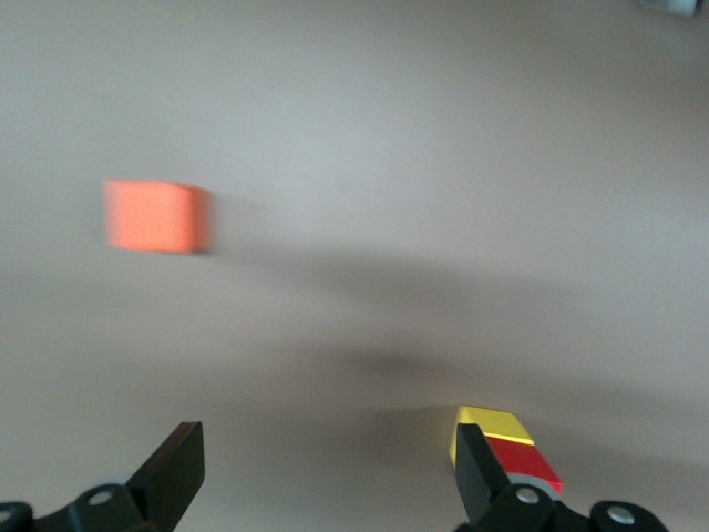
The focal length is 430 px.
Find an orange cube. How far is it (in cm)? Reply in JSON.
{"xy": [151, 215], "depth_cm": 31.6}
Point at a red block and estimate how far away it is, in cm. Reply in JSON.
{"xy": [521, 459], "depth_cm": 31.4}
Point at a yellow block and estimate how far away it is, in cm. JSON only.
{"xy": [499, 423], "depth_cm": 36.3}
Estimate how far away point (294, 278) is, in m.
0.375
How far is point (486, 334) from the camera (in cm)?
38.2
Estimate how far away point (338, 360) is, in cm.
38.5
